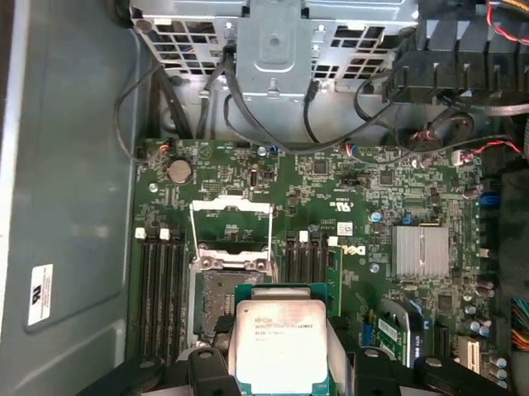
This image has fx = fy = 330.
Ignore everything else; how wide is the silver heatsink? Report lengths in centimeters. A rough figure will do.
5 centimeters
